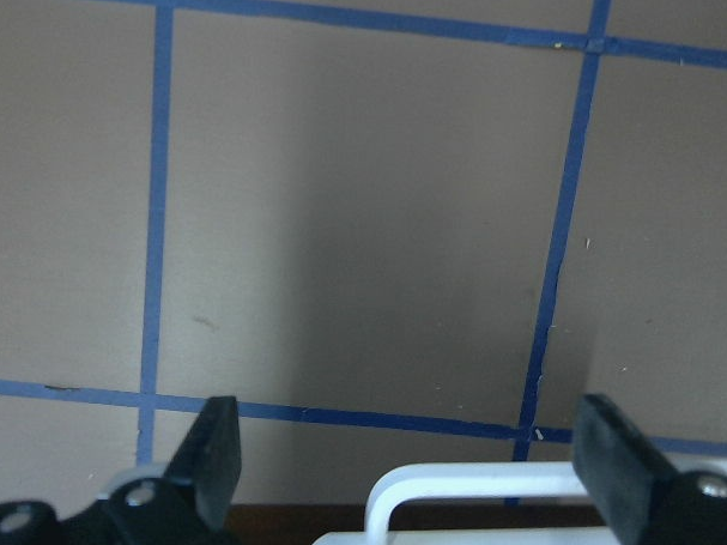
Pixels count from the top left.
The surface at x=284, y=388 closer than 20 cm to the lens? no
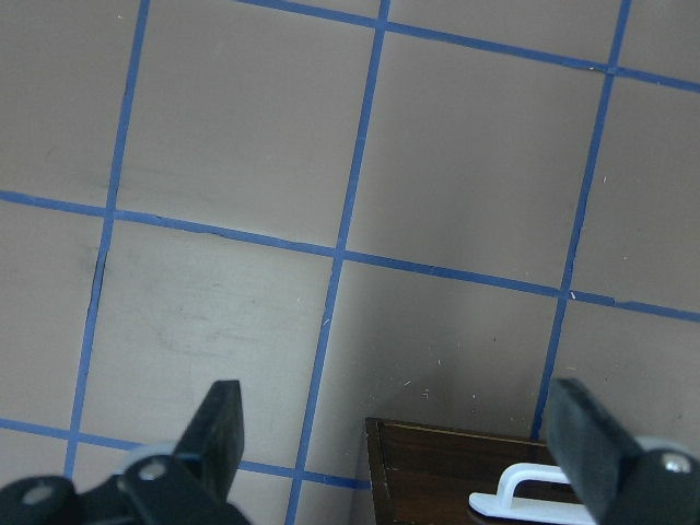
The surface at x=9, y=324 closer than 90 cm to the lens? yes
